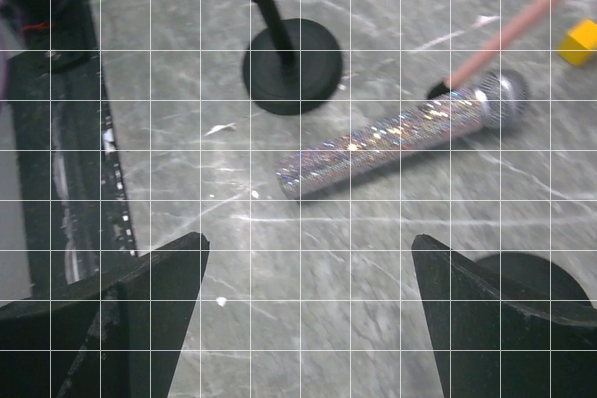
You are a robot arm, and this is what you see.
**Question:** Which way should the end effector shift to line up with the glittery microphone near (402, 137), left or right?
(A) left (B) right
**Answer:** (B) right

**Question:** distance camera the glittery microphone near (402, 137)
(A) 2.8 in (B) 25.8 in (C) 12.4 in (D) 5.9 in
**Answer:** (C) 12.4 in

